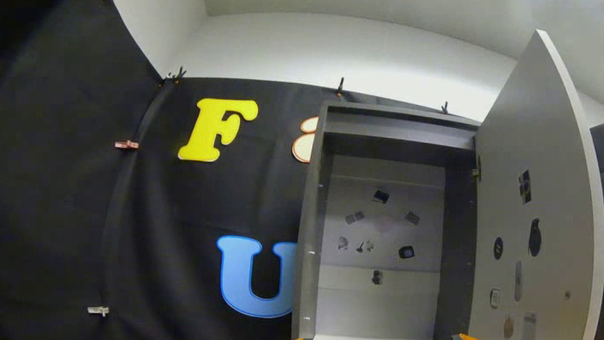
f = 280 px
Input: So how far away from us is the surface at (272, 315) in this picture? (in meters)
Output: 0.389 metres
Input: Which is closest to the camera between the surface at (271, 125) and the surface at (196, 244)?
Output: the surface at (196, 244)
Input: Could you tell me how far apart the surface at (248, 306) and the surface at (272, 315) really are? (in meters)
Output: 0.043 metres
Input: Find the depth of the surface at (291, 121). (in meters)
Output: 0.517 metres
